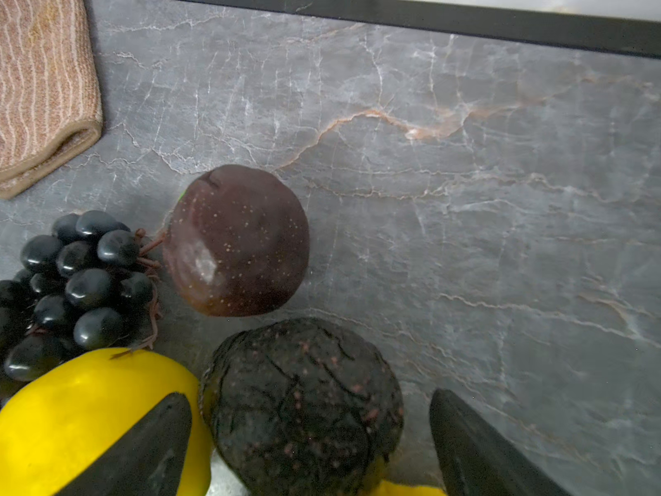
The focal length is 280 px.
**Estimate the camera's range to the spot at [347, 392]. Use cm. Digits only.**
8.1

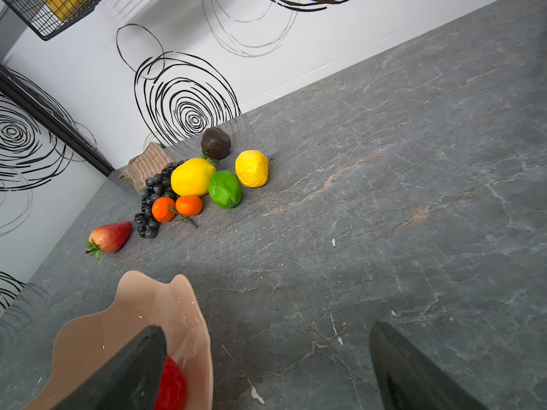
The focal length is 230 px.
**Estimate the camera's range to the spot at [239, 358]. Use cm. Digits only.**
22.2

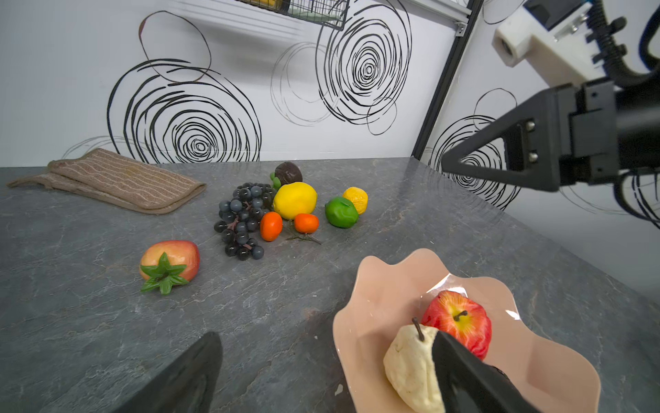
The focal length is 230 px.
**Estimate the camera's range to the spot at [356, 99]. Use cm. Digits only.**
70.9

